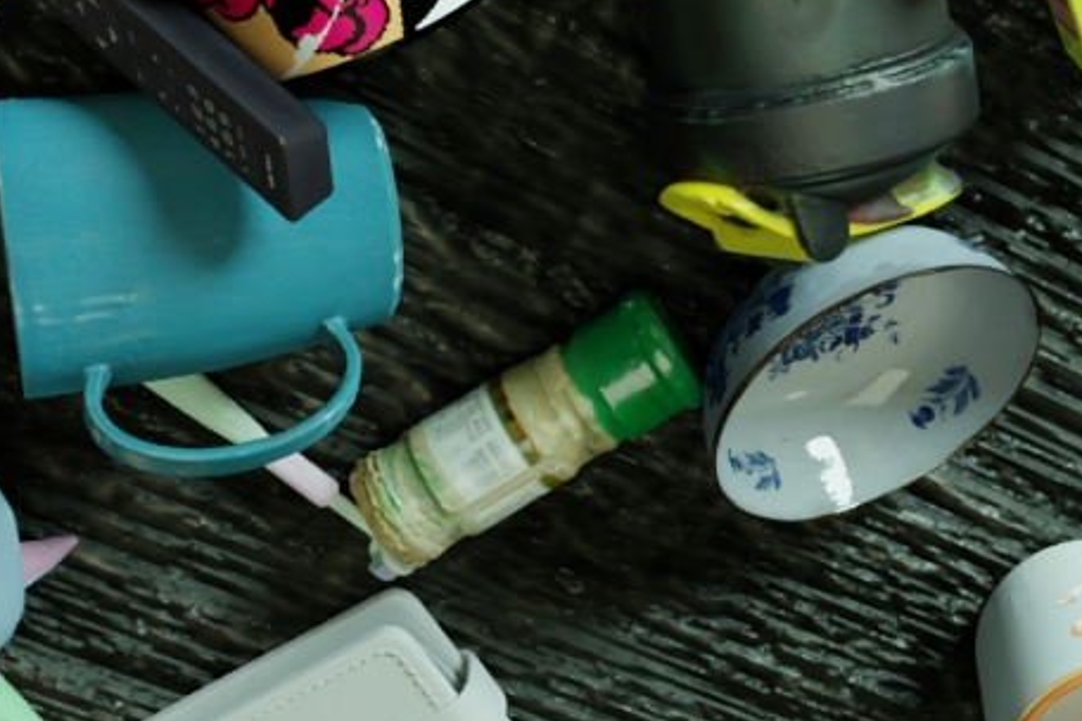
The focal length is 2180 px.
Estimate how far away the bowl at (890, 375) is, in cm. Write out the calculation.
Endpoints: (703, 375), (1028, 373)
Physical span ≈ 10.0 cm
Span in the image = √((1028 - 703)² + (375 - 373)²) = 325 px
Depth = focal length × physical span / span in the image = 2180 × 10.0 / 325 = 67.1 cm
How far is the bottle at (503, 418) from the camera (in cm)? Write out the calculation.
Endpoints: (366, 528), (679, 342)
Physical span ≈ 11.3 cm
Span in the image = √((679 - 366)² + (528 - 342)²) = 364 px
Depth = focal length × physical span / span in the image = 2180 × 11.3 / 364 = 67.7 cm
